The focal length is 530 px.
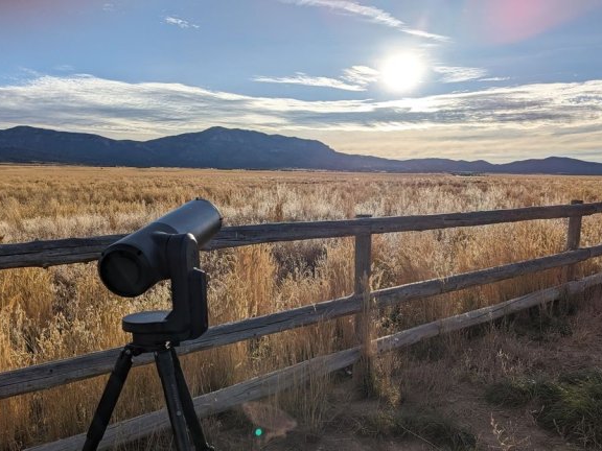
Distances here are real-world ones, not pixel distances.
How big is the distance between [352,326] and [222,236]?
1.75 meters

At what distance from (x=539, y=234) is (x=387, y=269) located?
2.21 metres

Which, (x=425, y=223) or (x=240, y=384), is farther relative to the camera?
(x=425, y=223)

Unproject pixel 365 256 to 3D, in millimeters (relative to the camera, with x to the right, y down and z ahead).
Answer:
(531, 254, 4350)

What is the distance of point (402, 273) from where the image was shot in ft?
20.7

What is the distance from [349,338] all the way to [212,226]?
2.93m

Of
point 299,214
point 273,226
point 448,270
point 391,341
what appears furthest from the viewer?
point 299,214

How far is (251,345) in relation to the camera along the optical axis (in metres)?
4.82

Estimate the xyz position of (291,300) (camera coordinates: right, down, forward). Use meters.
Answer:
(-0.09, 0.69, 4.90)

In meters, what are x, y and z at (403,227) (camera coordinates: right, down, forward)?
(0.89, 0.01, 4.55)

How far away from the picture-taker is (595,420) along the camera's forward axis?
3472 millimetres

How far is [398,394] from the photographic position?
3920 mm

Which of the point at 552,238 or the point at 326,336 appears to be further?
the point at 552,238

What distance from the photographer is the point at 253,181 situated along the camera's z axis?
4852 cm

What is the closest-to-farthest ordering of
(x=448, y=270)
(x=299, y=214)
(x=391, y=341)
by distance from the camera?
(x=391, y=341) < (x=448, y=270) < (x=299, y=214)

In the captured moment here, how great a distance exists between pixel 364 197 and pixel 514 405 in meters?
17.3

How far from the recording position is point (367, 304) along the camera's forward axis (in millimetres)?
4275

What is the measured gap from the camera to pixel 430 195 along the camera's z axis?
19474mm

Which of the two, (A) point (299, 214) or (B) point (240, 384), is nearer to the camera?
(B) point (240, 384)

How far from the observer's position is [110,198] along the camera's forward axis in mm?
23295

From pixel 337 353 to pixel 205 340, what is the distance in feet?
4.05

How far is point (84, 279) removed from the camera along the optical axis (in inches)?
230

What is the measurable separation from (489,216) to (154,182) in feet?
114
